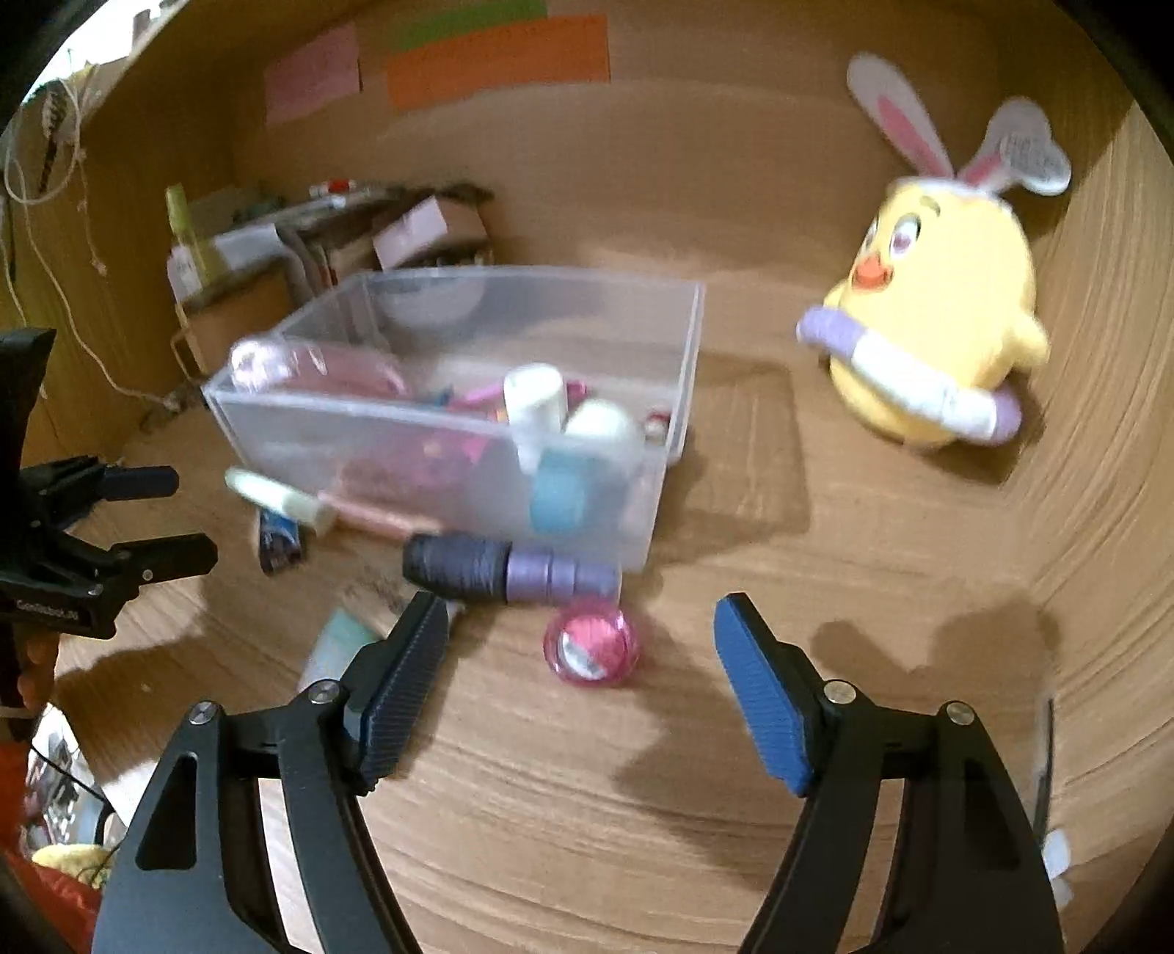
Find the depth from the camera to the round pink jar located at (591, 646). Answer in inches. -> 6 in or so.
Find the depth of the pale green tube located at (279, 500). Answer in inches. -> Maybe 8 in.
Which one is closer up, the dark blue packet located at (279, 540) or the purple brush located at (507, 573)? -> The purple brush is closer to the camera.
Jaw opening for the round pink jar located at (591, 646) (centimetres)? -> About 4 cm, judging by the image.
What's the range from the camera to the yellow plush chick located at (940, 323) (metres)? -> 0.17 m from the camera.
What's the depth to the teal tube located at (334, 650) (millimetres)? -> It's 155 mm away.
